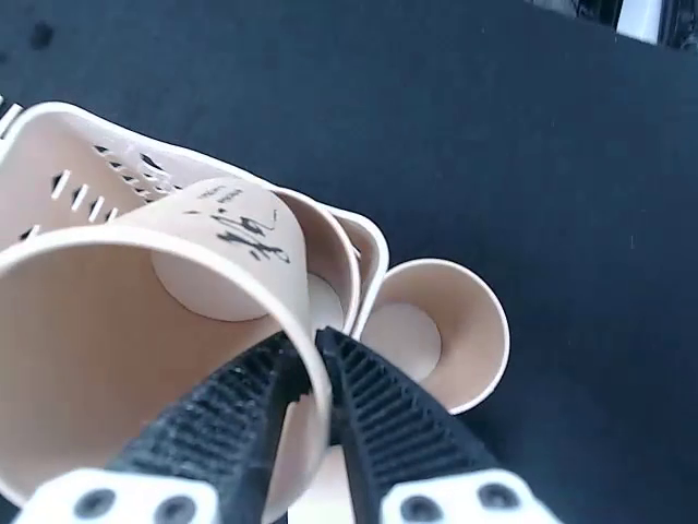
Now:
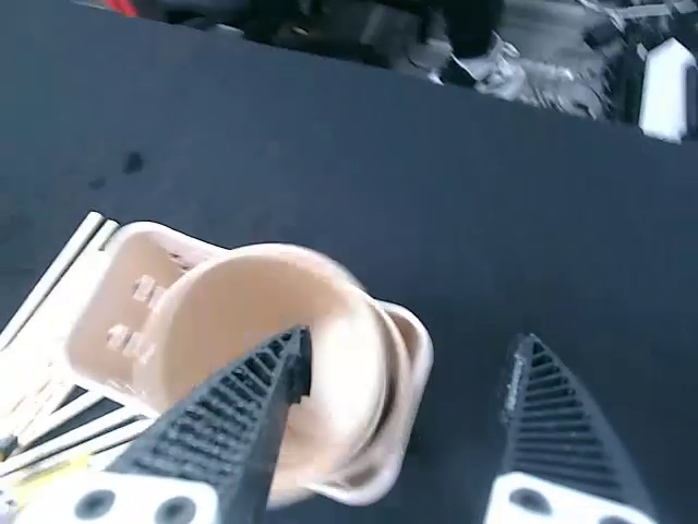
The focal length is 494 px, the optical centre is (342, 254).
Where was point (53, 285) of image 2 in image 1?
out of view
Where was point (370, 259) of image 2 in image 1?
[306, 155]
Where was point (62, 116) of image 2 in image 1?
out of view
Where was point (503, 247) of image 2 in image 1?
[450, 145]
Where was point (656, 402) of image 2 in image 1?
[587, 307]
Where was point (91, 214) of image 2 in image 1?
out of view
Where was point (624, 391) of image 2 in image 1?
[558, 296]
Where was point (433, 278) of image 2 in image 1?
[374, 178]
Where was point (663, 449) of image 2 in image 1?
[590, 352]
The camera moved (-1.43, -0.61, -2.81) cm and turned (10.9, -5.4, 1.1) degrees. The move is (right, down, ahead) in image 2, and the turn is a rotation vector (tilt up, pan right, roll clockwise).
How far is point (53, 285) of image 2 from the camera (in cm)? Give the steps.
In image 1: out of view, so can't triangulate
Depth by eye ≈ 38.3 cm
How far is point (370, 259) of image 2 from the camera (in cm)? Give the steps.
In image 1: (306, 155)
Lens distortion: small
With the camera's turn undone = (306, 155) rotated by (-10.9, 5.4, -1.1) degrees = (352, 251)
Disparity in x = 352 - 370 = -18 px
Pixels from centre = 352 - 342 = 10 px
Depth = (focal length * move right - pixels from centre * move ahead) / disparity = (494 * (-1.43) - 10 * (-2.81)) / (-18) = (-706.42 - (-28.1)) / (-18) = -678.32 / (-18) = 37.7 cm
